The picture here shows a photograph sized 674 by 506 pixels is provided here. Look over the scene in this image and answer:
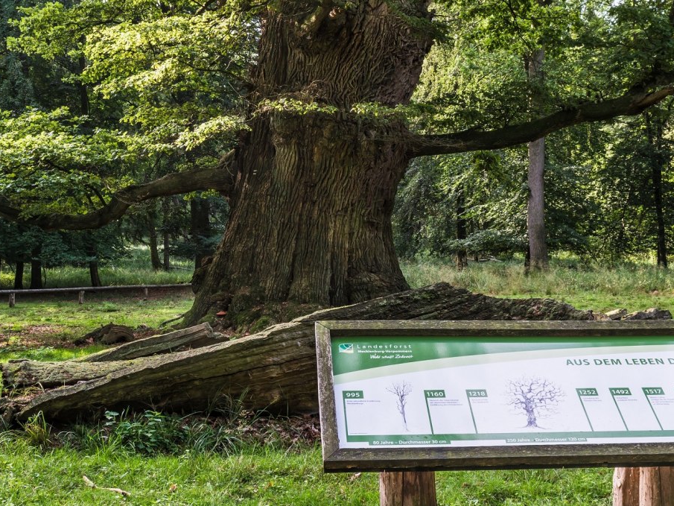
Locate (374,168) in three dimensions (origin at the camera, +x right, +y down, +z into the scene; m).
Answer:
(0.50, -1.14, 10.45)

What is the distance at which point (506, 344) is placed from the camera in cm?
306

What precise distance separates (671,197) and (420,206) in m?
10.9

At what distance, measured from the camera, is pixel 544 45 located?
10023 millimetres

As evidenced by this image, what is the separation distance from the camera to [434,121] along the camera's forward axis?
1103 centimetres

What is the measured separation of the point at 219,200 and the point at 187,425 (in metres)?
25.6

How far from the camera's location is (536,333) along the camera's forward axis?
3.11 metres

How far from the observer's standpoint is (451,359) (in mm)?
2980

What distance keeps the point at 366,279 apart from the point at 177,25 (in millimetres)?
3999

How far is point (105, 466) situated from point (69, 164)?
7755 mm

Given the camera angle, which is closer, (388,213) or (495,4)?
(495,4)

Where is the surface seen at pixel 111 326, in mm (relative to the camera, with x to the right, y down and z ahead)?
(-3332, 1088, 11437)

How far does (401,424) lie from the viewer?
2.70m

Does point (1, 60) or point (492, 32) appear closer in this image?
point (492, 32)

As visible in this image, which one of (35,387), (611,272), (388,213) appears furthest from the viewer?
(611,272)

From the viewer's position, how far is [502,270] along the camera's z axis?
21.9m

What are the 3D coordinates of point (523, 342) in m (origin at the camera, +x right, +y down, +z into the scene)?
(0.73, 0.35, 3.08)

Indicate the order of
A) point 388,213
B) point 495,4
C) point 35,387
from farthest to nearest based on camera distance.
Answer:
1. point 388,213
2. point 495,4
3. point 35,387

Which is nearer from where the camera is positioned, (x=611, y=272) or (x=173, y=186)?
(x=173, y=186)

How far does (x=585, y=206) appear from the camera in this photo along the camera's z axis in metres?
29.7

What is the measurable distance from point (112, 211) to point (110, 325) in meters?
1.81

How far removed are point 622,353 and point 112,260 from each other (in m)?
26.7

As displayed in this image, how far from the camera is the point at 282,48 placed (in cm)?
1057
